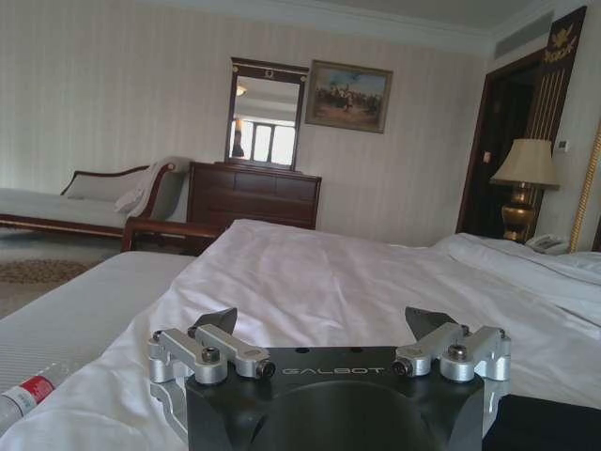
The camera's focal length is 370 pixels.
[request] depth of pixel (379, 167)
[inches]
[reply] The depth is 149.9 inches.
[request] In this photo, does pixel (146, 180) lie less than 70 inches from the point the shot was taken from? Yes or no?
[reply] No.
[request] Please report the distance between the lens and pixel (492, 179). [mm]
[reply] Pixel (492, 179) sits about 2685 millimetres away.
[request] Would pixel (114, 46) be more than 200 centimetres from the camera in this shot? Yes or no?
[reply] Yes.
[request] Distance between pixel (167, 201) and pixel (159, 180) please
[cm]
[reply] Around 30.2 centimetres, point to point.
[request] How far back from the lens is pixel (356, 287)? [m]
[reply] About 0.987 metres from the camera.
